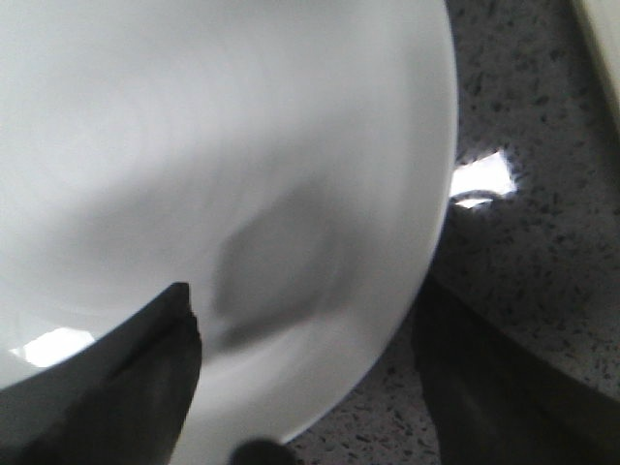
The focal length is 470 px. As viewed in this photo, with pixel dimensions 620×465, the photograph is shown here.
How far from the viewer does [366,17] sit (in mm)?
117

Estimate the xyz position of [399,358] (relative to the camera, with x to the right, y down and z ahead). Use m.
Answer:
(0.024, 0.041, 0.131)

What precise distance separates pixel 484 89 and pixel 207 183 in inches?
2.95

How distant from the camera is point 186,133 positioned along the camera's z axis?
0.126m

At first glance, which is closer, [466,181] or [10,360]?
[466,181]

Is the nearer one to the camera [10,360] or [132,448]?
[132,448]

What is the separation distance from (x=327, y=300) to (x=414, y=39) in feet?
0.232

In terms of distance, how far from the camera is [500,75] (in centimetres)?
11.6

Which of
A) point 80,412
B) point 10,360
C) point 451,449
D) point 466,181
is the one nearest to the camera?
point 80,412

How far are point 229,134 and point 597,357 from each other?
0.370ft

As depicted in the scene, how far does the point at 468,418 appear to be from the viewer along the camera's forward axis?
0.090 metres

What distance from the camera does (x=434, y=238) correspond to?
0.122m

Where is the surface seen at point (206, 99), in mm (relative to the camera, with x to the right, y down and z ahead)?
(-27, -29, 124)

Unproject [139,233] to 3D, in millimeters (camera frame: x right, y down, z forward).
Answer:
(-48, 6, 133)

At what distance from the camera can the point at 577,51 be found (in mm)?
114

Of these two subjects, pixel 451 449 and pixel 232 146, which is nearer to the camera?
pixel 451 449

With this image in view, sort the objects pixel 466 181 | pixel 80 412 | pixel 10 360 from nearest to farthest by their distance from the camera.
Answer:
pixel 80 412
pixel 466 181
pixel 10 360

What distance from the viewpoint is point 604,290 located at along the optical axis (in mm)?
122

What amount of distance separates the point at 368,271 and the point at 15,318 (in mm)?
104

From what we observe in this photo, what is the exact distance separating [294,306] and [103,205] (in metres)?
0.060

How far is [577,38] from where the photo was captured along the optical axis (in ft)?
0.371

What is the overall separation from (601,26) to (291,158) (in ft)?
0.248

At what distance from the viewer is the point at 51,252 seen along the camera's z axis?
137 mm
